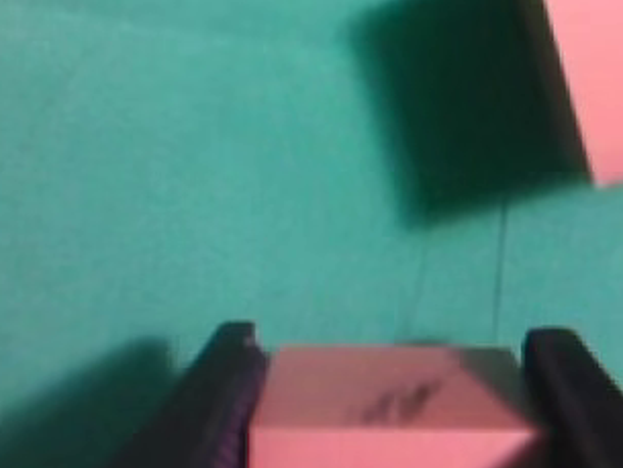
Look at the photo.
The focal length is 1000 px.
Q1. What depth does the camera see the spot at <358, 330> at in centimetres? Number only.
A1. 14.7

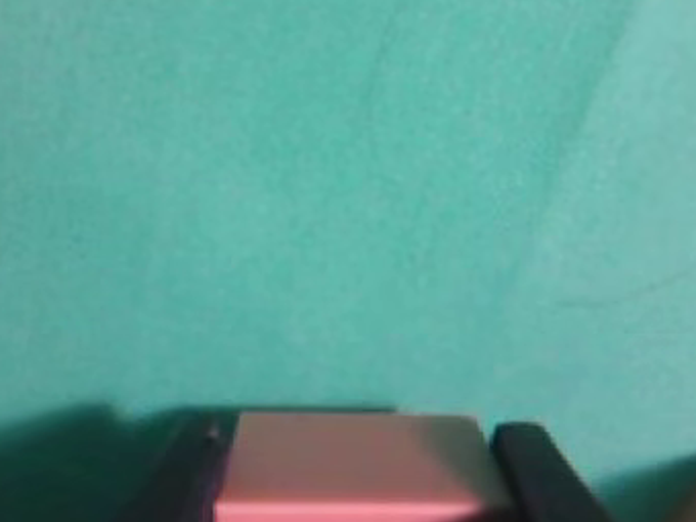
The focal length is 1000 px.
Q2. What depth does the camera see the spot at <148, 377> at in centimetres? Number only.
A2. 14.2

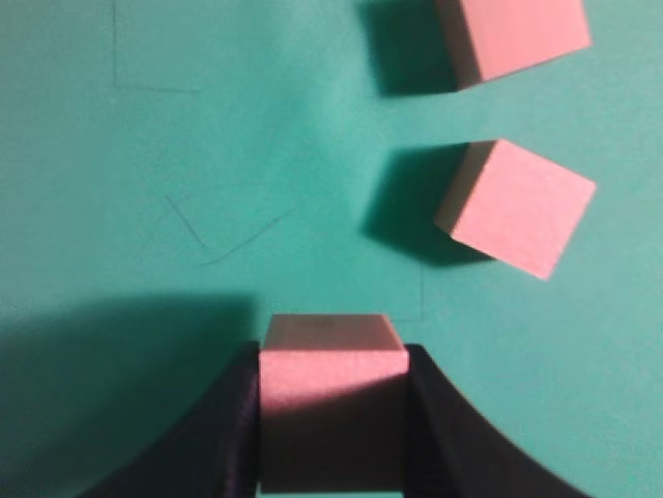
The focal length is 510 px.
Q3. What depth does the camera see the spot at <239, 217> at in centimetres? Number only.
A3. 17.3

